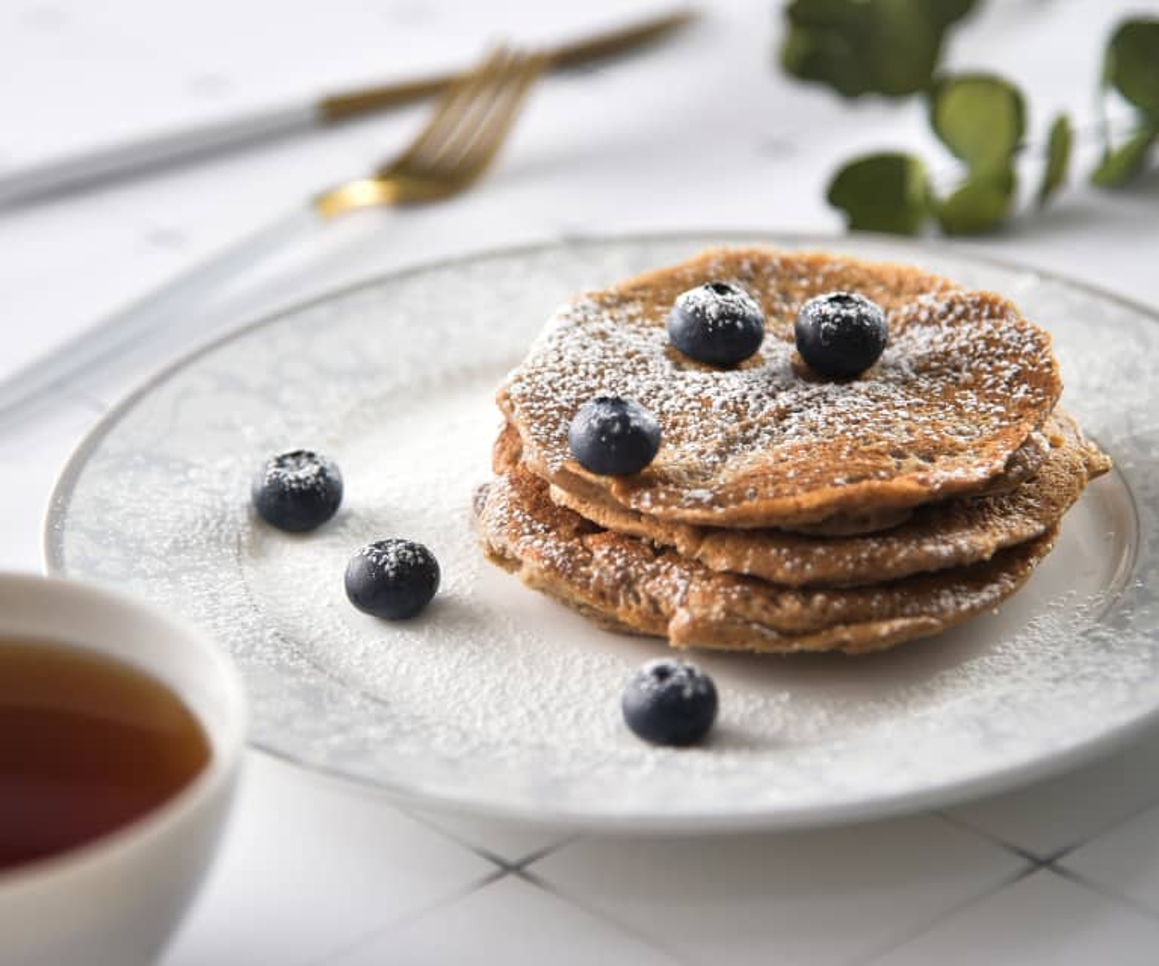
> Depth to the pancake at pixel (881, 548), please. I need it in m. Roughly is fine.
About 0.34 meters.
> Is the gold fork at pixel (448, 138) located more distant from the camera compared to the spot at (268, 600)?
Yes.
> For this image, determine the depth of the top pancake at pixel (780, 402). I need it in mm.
About 364 millimeters.
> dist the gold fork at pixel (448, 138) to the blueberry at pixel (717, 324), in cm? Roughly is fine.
About 19 centimeters.
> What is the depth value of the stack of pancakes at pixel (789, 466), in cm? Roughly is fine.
About 35 centimeters.
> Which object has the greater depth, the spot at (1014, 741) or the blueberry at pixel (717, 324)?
The blueberry at pixel (717, 324).
